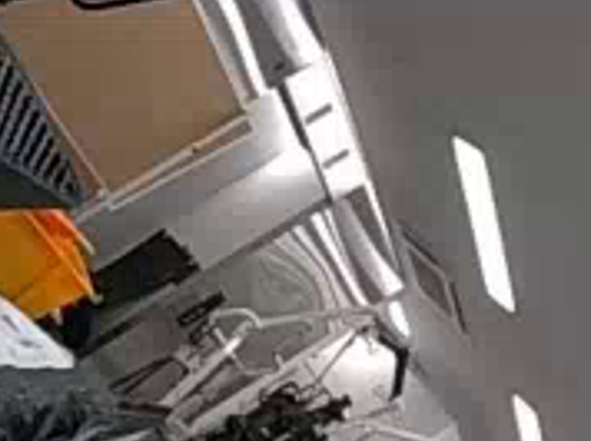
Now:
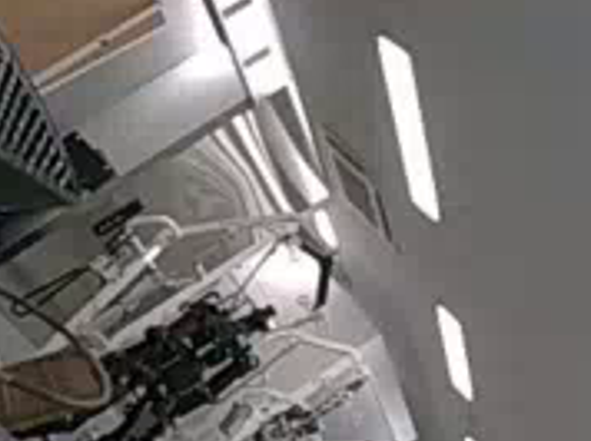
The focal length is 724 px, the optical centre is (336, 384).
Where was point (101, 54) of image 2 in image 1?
[192, 160]
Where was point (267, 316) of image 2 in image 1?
[343, 406]
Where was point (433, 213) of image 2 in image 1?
[508, 305]
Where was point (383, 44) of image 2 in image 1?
[458, 144]
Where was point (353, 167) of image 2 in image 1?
[428, 260]
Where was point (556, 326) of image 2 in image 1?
out of view
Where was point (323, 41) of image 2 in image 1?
[400, 143]
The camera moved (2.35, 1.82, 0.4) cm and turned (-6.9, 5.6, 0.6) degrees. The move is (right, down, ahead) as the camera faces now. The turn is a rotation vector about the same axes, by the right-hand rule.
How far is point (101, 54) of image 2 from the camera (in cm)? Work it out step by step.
In image 1: (192, 160)
Lens distortion: small
With the camera's turn undone = (192, 160) rotated by (6.9, -5.6, -0.6) degrees = (105, 55)
Disparity in x = 105 - 101 = 4 px, too small to triangulate
Depth: about 371.9 cm
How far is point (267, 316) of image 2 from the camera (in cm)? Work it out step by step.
In image 1: (343, 406)
Lens distortion: small
With the camera's turn undone = (343, 406) rotated by (6.9, -5.6, -0.6) degrees = (272, 319)
Disparity in x = 272 - 267 = 5 px, too small to triangulate
Depth: about 339.1 cm
